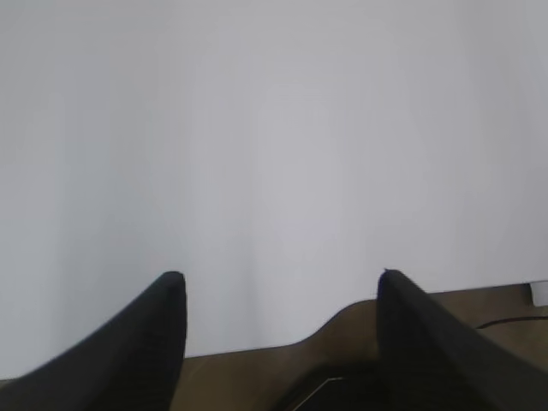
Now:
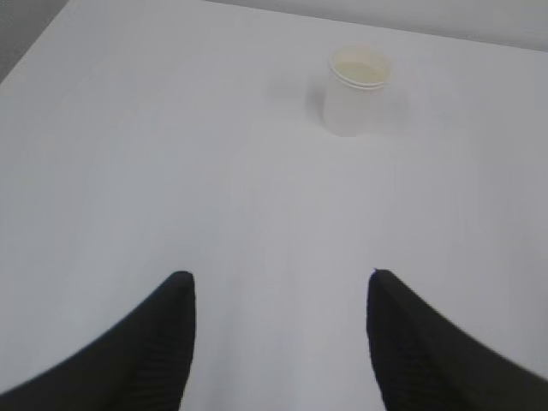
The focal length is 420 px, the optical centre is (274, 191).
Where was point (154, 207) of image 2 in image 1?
[68, 120]
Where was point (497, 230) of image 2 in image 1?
[480, 66]
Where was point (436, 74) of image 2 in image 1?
out of view
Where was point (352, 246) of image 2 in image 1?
[315, 121]
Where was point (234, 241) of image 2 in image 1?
[176, 144]
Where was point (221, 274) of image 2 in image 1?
[169, 187]
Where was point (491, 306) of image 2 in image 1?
[473, 160]
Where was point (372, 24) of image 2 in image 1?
out of view
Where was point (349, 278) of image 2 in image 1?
[316, 161]
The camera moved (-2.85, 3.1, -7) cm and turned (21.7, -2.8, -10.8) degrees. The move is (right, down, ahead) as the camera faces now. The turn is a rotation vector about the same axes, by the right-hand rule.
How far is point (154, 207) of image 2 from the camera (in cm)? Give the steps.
Match in image 1: (68, 120)
Lens distortion: small
Corrected for the turn = (68, 120) rotated by (-21.7, 2.8, 10.8) degrees = (96, 245)
Parallax in x = 96 - 154 = -58 px
Pixels from centre = 96 - 274 = -178 px
Depth = (focal length × move right - pixels from centre × move ahead) / parallax = (420 × (-2.85) - (-178) × (-7)) / (-58) = (-1197 - 1246) / (-58) = -2443 / (-58) = 42.1 cm
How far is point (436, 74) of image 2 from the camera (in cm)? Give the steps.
Match in image 1: out of view, so can't triangulate
Depth ≈ 62.8 cm
